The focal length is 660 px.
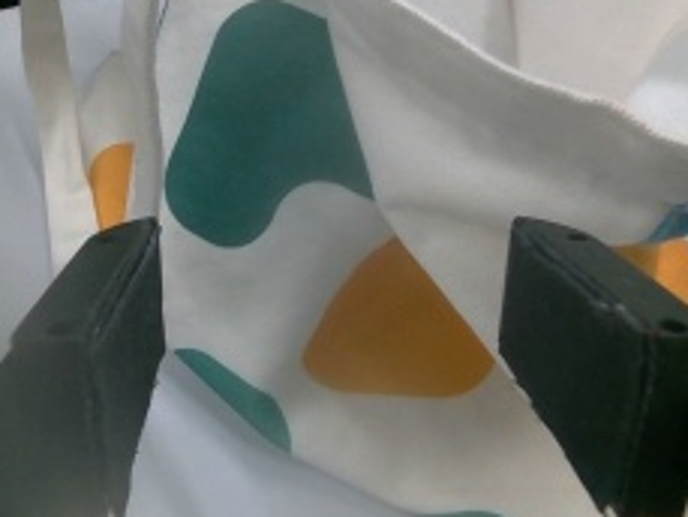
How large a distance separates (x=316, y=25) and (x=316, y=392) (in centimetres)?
13.9

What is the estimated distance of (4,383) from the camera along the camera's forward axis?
0.214 feet

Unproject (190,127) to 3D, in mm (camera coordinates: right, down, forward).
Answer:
(-59, -50, 245)

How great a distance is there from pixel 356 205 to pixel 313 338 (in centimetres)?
5.5

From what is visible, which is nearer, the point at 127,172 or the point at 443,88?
the point at 443,88

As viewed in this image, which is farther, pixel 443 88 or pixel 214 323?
pixel 214 323

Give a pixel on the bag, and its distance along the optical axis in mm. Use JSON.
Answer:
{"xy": [422, 46], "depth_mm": 113}

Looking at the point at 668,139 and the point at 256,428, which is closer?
the point at 668,139

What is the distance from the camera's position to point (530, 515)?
0.25 metres

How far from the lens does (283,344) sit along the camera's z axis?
9.62 inches

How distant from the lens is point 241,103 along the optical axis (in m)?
0.24

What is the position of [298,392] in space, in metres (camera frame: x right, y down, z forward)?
(-0.018, 0.052, 0.258)

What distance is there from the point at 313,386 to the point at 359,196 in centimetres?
8.2

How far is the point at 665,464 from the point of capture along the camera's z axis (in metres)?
0.08

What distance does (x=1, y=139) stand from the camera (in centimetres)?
36.5

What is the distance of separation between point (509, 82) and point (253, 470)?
0.21 meters

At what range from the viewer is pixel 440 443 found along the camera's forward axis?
0.876ft

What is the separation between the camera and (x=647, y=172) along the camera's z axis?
0.10 metres
